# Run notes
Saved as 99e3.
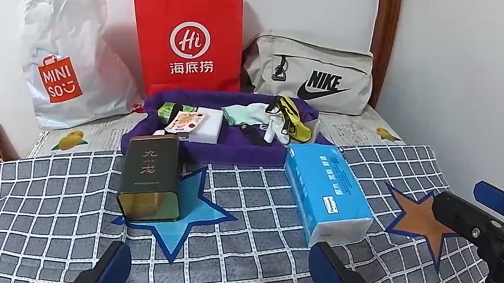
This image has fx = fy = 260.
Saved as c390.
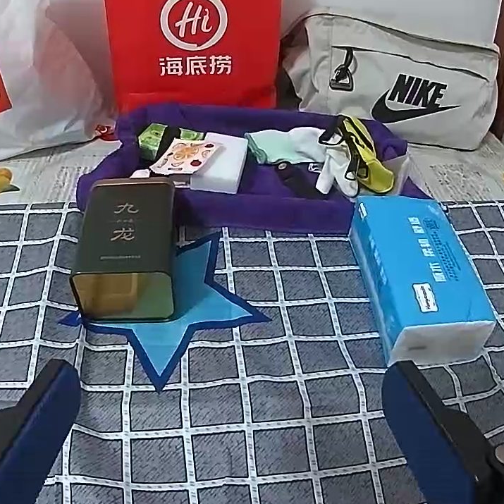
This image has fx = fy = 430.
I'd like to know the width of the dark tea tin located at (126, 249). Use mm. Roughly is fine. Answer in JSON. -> {"estimate_mm": 79}
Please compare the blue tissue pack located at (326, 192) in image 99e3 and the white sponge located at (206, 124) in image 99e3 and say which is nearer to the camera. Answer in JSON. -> {"estimate": "blue tissue pack"}
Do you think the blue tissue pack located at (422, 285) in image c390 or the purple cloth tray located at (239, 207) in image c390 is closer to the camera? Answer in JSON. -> {"estimate": "blue tissue pack"}
